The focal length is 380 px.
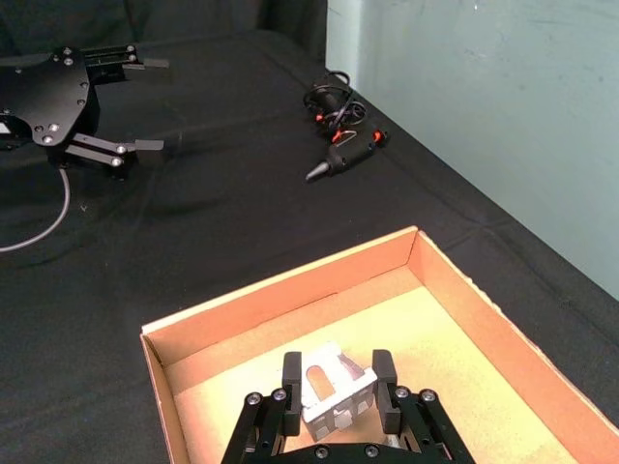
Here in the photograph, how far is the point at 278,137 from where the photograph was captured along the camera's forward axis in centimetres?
43.7

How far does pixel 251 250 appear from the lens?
1.037 feet

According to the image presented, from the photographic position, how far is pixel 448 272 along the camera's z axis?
0.27 meters

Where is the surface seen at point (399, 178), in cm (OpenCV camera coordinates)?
(9.4, -5.7, 39.4)

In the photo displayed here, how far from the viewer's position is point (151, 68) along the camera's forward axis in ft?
0.93

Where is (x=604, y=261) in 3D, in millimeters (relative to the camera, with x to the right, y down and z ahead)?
(441, 42, 562)

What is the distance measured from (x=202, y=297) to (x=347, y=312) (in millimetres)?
107

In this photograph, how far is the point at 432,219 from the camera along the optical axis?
352 mm

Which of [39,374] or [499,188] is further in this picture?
[499,188]

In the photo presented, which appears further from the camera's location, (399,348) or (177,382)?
(399,348)

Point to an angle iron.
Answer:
(334, 385)

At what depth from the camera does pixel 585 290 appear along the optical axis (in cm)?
30.0

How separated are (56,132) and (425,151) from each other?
1.154 feet

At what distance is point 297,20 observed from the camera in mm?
796

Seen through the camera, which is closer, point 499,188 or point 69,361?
point 69,361

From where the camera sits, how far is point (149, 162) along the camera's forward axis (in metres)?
0.26

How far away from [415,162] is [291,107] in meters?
0.18

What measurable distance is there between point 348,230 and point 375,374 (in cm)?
19.7
